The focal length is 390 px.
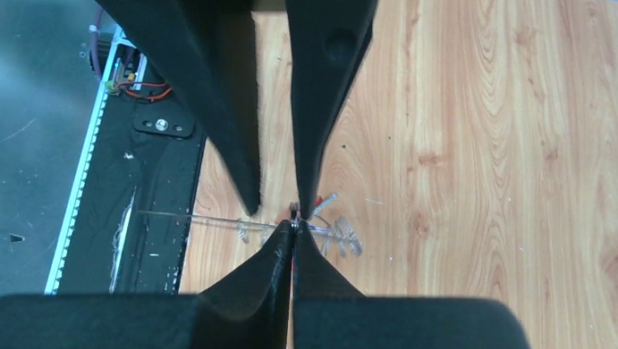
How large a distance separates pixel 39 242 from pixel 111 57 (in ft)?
0.753

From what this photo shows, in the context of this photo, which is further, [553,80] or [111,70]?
[553,80]

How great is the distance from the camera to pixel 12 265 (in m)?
0.393

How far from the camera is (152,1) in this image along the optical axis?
0.262 ft

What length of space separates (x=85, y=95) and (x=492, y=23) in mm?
567

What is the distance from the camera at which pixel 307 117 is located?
0.348ft

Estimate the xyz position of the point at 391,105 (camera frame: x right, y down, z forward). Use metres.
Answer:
(0.109, -0.091, 0.511)

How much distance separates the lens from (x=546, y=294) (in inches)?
18.67

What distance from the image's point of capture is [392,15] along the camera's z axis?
55.0cm

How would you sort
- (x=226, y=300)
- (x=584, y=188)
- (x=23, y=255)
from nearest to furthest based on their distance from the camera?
(x=226, y=300) < (x=23, y=255) < (x=584, y=188)

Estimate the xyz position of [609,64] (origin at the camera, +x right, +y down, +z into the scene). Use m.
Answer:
(0.462, -0.169, 0.586)

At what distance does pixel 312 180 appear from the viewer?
12.9 centimetres

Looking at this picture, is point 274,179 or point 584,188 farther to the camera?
point 584,188

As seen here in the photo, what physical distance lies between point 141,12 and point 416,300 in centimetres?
8.1

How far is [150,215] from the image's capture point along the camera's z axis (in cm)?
42.8

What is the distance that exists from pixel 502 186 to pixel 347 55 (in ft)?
1.585

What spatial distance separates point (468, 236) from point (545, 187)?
0.451ft

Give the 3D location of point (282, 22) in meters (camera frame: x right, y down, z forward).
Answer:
(-0.036, -0.205, 0.519)

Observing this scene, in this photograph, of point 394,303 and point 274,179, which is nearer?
point 394,303

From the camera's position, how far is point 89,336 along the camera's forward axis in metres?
0.031

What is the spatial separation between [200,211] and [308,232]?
33.4 centimetres

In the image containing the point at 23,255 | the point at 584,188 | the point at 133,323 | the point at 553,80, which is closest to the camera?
the point at 133,323

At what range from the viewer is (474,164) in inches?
19.95
